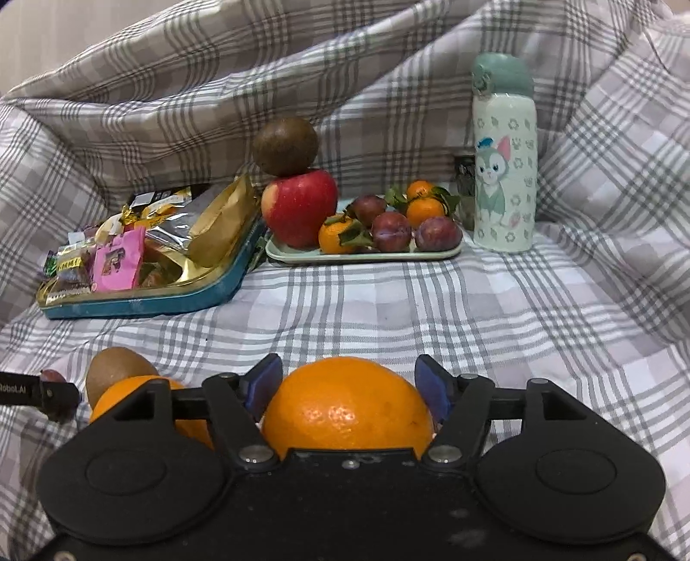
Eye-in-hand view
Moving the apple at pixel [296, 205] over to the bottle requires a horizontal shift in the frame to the right.
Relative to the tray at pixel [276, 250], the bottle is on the right in the image.
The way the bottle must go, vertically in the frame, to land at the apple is down.
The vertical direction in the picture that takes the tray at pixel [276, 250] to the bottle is up.
